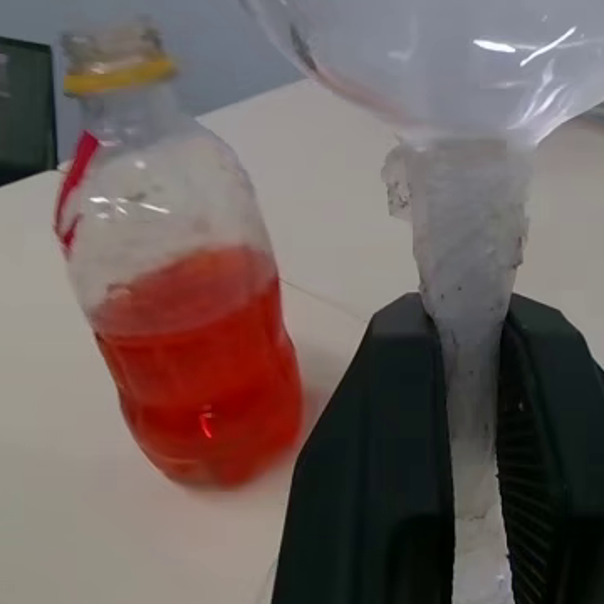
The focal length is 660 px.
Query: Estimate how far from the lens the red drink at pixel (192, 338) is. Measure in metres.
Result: 0.207
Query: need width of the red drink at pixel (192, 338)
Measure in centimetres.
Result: 6.0
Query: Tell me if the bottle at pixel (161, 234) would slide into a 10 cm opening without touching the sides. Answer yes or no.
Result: Yes.
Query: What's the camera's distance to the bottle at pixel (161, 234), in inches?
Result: 7.6
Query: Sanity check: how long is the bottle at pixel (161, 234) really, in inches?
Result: 6.2
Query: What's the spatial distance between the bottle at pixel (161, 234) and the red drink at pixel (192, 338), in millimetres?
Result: 35
